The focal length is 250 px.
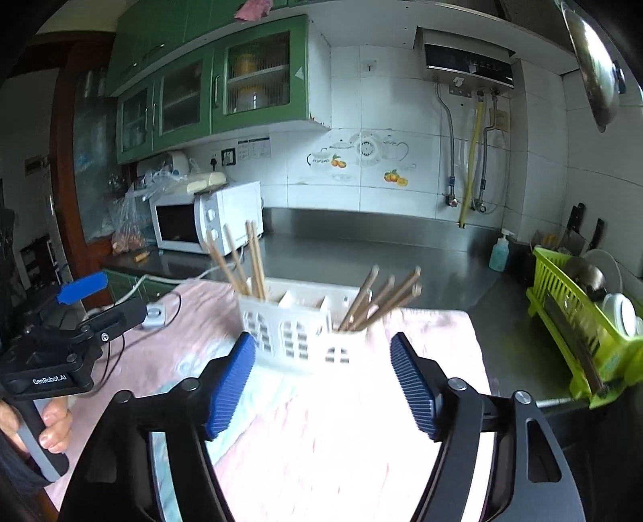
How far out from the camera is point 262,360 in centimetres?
39.5

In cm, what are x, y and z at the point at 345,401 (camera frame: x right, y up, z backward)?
(3.8, -19.4, -33.8)

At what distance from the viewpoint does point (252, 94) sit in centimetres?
74.5

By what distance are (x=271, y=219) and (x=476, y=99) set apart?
1.099 metres

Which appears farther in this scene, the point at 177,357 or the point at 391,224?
the point at 391,224

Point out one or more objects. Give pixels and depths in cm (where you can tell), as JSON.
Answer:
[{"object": "white slotted utensil holder", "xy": [297, 328], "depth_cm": 33.7}, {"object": "blue soap bottle", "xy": [498, 252], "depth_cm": 76.1}, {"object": "green dish rack", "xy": [583, 325]}, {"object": "steel counter", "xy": [401, 261], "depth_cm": 85.2}, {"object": "white microwave", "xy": [208, 217], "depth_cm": 81.7}]

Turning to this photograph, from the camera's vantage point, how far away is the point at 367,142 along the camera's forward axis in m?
0.905

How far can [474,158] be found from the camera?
0.778m

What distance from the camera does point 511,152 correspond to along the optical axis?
702 millimetres

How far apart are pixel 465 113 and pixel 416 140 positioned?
261 millimetres

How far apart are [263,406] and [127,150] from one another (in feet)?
4.354

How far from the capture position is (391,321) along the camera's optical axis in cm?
51.6

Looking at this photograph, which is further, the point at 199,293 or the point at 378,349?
the point at 199,293

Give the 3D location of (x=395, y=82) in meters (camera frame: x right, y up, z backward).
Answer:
(0.304, 0.778, -0.752)

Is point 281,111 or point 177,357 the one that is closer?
point 177,357

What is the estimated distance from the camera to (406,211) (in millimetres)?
988

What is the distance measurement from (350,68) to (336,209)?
64.9 centimetres

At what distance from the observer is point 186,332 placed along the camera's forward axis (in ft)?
1.565
